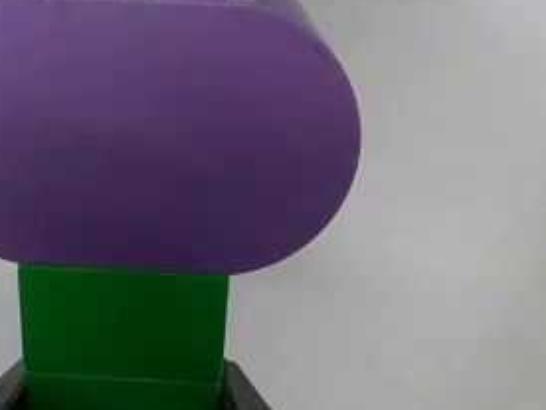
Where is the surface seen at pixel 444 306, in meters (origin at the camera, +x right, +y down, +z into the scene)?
(0.078, 0.047, 0.372)

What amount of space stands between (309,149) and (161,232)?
24 mm

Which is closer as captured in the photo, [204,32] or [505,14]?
[204,32]

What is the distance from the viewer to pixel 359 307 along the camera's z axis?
35.7cm

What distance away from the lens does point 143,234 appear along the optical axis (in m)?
0.109

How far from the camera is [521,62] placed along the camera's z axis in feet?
1.213

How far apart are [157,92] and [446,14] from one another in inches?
10.93

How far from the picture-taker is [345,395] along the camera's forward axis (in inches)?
14.17

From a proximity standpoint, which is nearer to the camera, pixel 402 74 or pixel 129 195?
pixel 129 195

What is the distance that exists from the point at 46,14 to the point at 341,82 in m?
0.037

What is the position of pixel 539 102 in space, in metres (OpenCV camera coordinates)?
(0.118, -0.045, 0.376)

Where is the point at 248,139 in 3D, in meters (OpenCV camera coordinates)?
(-0.003, -0.008, 0.103)

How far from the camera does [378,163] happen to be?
1.153ft

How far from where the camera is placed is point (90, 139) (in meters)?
0.101

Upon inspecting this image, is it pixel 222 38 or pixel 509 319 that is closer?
pixel 222 38

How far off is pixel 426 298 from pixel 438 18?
12.3 centimetres

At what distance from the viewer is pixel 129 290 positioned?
0.115m

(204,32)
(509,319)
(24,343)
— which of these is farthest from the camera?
(509,319)

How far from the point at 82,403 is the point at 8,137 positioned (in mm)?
47

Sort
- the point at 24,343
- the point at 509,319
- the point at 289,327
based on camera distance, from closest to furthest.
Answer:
1. the point at 24,343
2. the point at 289,327
3. the point at 509,319

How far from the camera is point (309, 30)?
0.323 ft

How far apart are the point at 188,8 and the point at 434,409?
319mm

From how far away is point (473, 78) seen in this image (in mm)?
362
